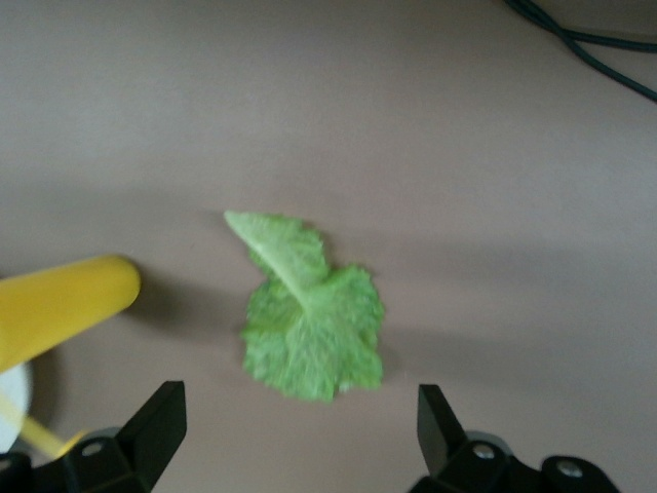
Question: How far off is the leaf at <313, 315> from the hand's fingertips? (Unit: centimeters) Just the number.
Answer: 13.7

